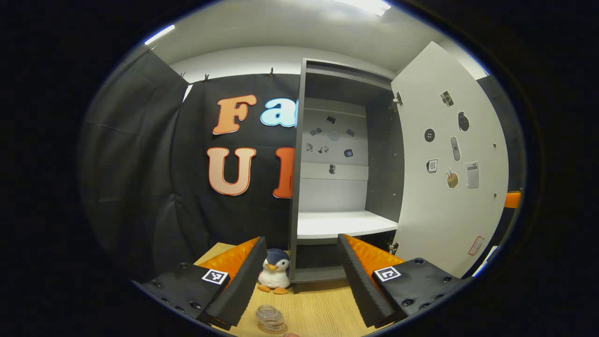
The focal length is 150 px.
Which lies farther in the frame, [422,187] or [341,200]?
[341,200]

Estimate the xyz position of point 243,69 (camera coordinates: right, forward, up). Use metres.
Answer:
(-0.428, 0.855, 0.889)

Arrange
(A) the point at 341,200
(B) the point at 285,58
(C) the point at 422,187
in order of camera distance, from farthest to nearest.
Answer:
(B) the point at 285,58
(A) the point at 341,200
(C) the point at 422,187

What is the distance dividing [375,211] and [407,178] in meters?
0.25

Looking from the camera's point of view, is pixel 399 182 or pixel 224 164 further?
pixel 224 164

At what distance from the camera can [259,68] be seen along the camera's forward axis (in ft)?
2.86

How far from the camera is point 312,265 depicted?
0.44m

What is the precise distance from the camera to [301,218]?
51.2 centimetres

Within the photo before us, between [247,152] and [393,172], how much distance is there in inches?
28.42

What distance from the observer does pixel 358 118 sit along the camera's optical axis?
69.9 cm

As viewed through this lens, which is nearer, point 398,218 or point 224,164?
point 398,218

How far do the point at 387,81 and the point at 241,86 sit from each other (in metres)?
0.90

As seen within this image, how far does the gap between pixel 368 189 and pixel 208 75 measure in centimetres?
143.7

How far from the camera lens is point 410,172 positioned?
0.37 meters

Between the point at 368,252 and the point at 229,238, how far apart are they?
0.92 m

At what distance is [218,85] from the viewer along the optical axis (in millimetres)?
811

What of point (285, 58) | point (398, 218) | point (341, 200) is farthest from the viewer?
point (285, 58)

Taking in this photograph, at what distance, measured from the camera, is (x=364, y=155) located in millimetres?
684

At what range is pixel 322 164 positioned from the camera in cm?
65.9

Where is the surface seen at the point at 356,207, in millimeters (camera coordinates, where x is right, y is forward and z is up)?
(278, 660, -200)

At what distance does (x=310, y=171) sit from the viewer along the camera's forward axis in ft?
2.14

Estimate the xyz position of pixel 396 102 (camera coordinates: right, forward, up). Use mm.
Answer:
(354, 407, 281)

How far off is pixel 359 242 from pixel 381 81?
0.63 metres
